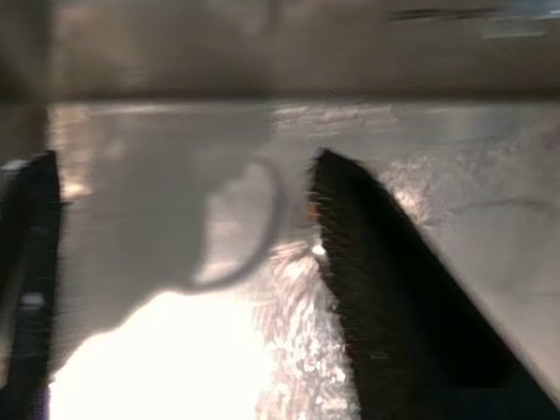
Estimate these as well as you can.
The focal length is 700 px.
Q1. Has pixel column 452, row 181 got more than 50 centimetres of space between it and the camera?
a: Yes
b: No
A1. a

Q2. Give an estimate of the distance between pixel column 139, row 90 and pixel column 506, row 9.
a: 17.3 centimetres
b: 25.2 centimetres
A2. b

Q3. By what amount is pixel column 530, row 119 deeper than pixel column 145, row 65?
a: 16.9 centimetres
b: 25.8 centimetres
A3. a

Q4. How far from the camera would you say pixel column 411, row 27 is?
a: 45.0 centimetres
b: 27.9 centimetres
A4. a

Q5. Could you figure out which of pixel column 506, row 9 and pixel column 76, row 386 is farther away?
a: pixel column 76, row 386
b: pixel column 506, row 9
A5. a

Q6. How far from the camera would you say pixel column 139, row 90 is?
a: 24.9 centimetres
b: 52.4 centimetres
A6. b

